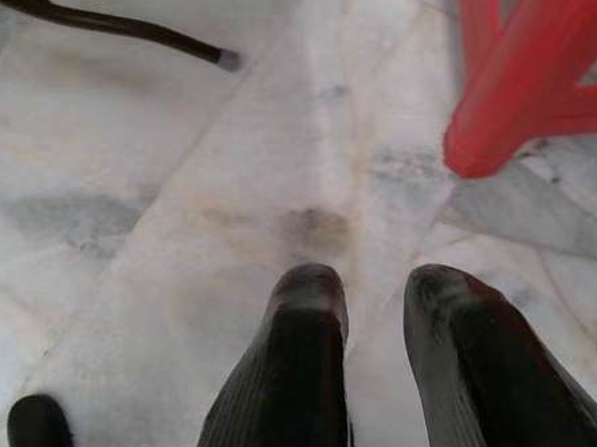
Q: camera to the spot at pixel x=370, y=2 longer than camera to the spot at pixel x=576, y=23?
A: Yes
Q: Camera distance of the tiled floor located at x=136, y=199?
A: Approximately 719 millimeters
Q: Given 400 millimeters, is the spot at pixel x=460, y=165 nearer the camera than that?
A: No
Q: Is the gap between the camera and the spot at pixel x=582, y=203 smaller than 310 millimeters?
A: No
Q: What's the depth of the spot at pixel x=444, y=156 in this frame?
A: Approximately 709 millimeters
